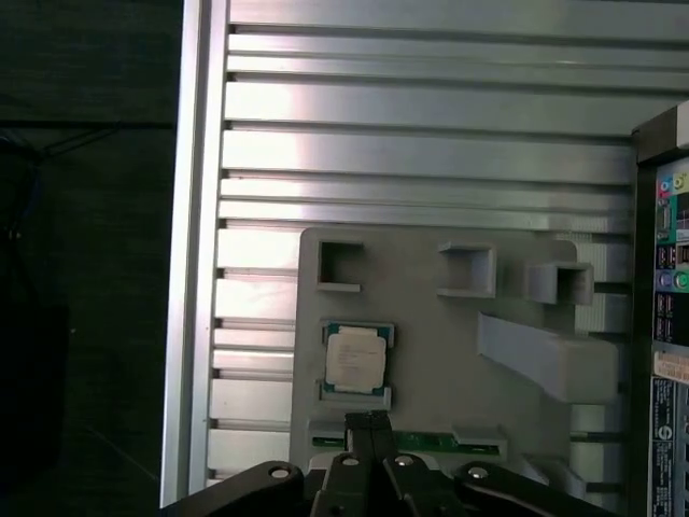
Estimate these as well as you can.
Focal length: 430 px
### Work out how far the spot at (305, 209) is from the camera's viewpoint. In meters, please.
0.342

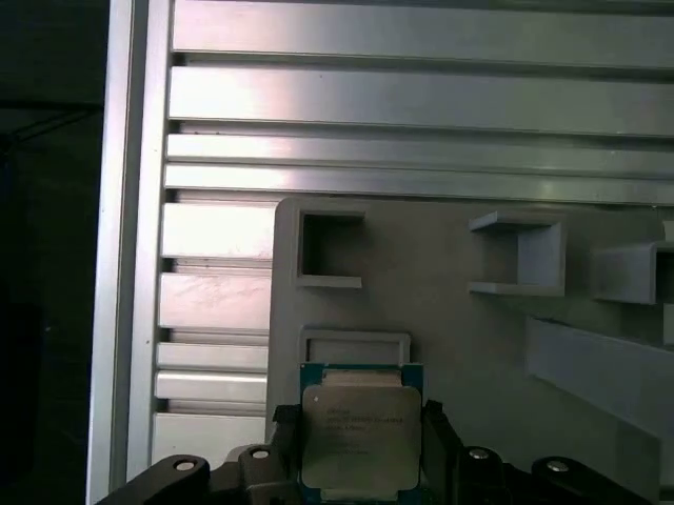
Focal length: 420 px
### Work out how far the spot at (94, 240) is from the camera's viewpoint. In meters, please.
1.089

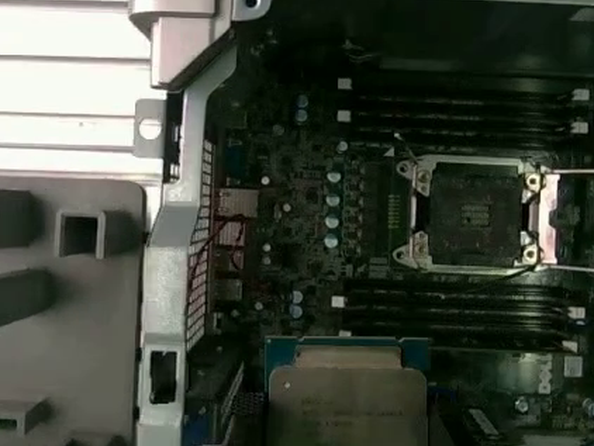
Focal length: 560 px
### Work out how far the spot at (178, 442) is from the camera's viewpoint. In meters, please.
0.215

